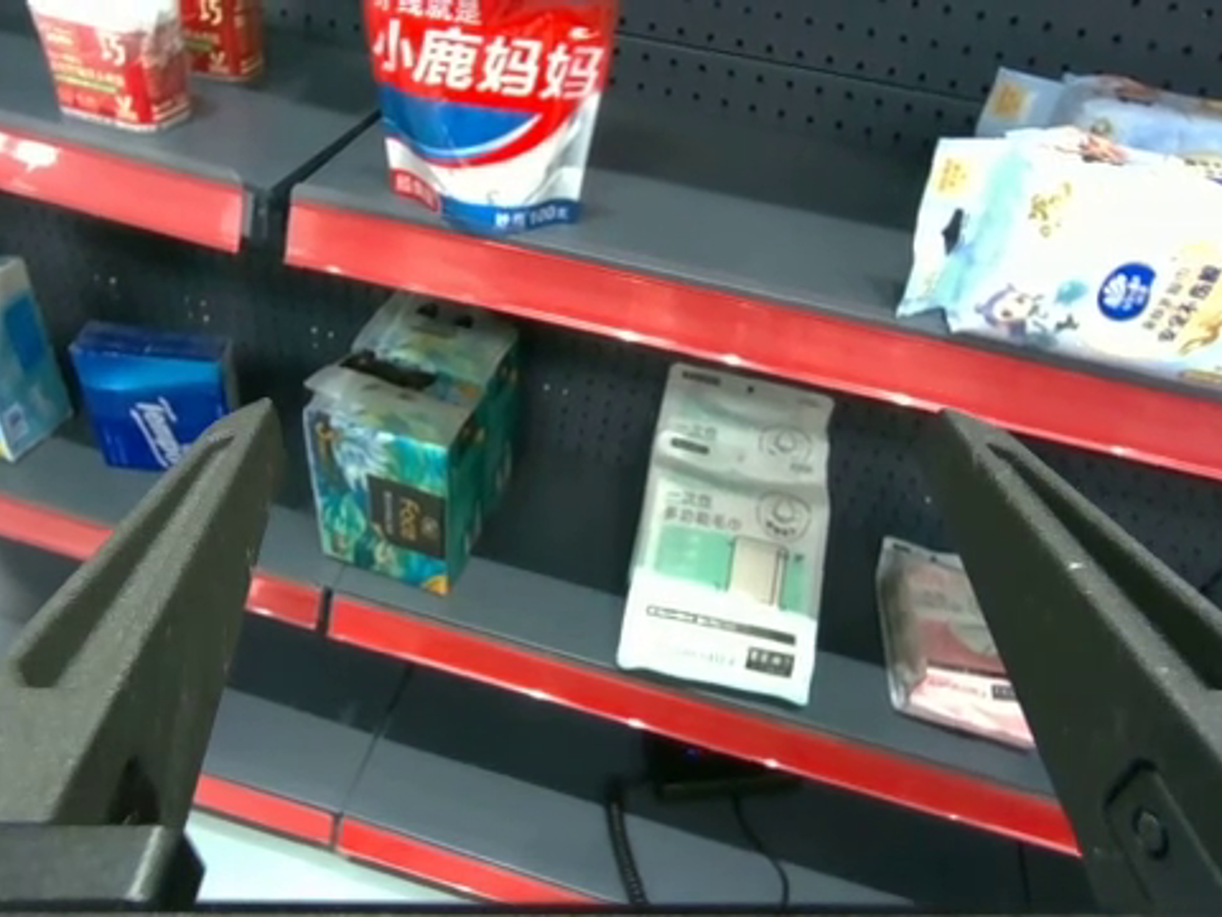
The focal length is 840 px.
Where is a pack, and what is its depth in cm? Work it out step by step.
Position in the image: (487, 64)
Edges: (383, 117), (594, 117)
Size in the image = 594 - 383 = 211 px
Physical size: about 13.1 cm
Distance = focal length * physical size / size in the image = 840 * 13.1 / 211 = 52.2 cm
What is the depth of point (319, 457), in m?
0.728
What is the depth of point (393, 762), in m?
1.048
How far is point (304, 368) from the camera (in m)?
0.966
